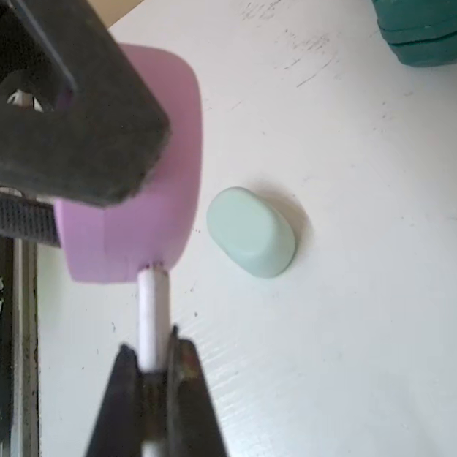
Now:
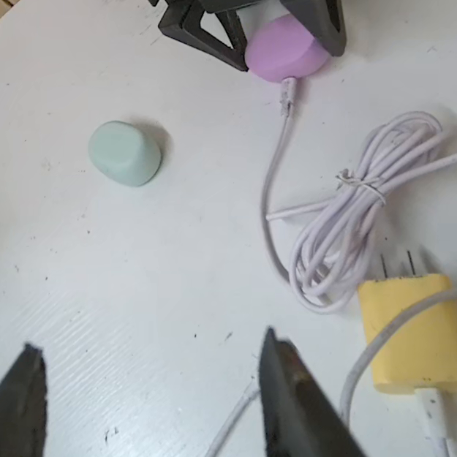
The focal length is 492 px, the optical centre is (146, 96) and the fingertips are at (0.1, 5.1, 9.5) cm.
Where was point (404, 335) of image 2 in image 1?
out of view
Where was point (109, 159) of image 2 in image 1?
[232, 243]
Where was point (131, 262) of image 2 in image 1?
[244, 381]
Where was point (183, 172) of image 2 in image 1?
[319, 276]
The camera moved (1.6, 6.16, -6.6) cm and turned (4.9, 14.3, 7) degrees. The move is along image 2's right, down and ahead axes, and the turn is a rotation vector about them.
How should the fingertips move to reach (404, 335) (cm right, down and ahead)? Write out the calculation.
Match in image 1: out of view, so can't triangulate
Depth: about 22.1 cm
Right of the camera: about 11.6 cm
Down from the camera: about 10.0 cm
From the fingertips = (right, down, depth) - fingertips = (11.6, 10.0, 22.1) - (0.1, 5.1, 9.5) = (11.5, 4.9, 12.6) cm
Is that point where the fingertips would close? no
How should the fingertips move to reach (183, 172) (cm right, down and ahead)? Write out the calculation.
Match in image 1: (319, 276)
Lens distortion: small
Corrected for the turn = (319, 276) rotated by (-4.9, -14.3, -7) degrees = (215, 298)
Parallax in y = 298 - 172 = 126 px
Pixels from centre = 298 - 96 = 202 px
Depth = (focal length * move down - pixels from centre * move ahead) / parallax = (492 * 6.16 - 202 * (-6.6)) / 126 = (3030.72 - (-1333.2)) / 126 = 4363.92 / 126 = 34.6 cm
Right of the camera: about 2.6 cm
Down from the camera: about 5.0 cm
From the fingertips = (right, down, depth) - fingertips = (2.6, 5.0, 34.6) - (0.1, 5.1, 9.5) = (2.5, -0.1, 25.1) cm
Is that point where the fingertips would close? no
